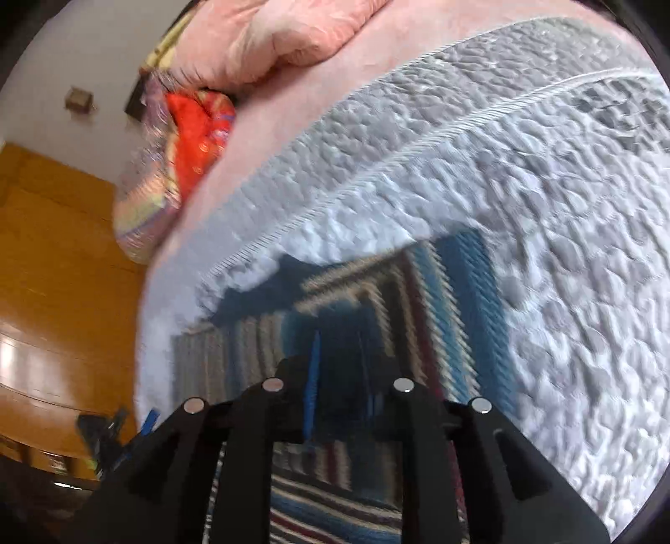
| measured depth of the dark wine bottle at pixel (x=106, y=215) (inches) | No dark wine bottle in this image |
| camera depth of point (x=165, y=127) (inches) | 20.5 |
| less depth (point (x=289, y=483) vs point (x=552, y=313)) | point (x=552, y=313) |
| grey textured blanket position in the image | (x=544, y=188) |
